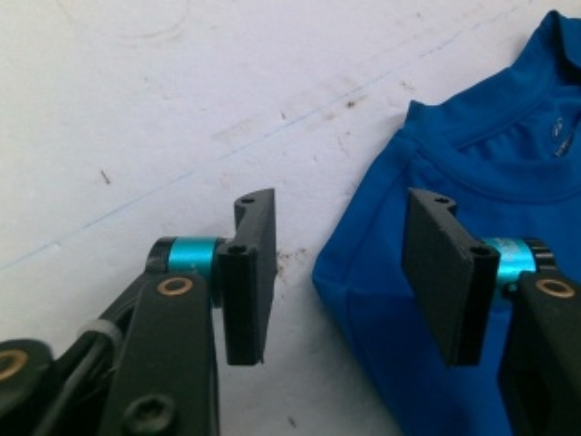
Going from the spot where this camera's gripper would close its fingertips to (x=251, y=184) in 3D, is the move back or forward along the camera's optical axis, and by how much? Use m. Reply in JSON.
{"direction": "forward", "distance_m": 0.021}

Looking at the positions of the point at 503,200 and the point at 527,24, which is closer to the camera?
the point at 503,200

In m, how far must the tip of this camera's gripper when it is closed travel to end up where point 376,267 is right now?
0.023

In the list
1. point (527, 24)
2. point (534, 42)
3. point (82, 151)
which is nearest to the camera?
point (82, 151)

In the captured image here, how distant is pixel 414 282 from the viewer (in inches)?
3.83

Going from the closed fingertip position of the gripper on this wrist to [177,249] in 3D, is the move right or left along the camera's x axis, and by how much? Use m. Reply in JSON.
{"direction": "left", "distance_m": 0.038}

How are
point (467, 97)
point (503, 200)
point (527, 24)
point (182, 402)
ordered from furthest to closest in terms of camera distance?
point (527, 24)
point (467, 97)
point (503, 200)
point (182, 402)

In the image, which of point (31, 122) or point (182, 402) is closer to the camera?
point (182, 402)

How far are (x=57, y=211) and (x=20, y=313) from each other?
2.9 centimetres

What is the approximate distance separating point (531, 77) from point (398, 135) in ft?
0.322

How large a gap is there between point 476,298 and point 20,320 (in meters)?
0.106

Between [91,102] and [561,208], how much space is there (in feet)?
0.591

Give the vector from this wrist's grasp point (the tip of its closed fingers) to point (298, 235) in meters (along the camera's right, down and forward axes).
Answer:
(-0.012, 0.004, 0.016)

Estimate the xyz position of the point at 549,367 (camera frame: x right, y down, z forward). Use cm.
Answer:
(3.8, 2.2, 5.5)

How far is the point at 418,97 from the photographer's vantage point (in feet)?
0.559

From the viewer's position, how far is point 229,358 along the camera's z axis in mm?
79

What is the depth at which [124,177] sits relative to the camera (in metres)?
0.125

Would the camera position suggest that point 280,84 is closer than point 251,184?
No

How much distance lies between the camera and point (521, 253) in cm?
7.9

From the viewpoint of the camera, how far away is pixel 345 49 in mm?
176

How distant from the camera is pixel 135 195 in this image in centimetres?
12.2

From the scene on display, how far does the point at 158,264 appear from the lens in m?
0.081

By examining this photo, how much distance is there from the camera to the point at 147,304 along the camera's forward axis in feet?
0.214

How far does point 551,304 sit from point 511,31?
20.6 cm

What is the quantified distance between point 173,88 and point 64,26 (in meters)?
0.048

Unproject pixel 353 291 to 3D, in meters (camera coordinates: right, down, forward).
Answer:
(0.019, 0.022, 0.116)

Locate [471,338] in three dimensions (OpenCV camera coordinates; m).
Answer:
(0.035, 0.024, 0.075)
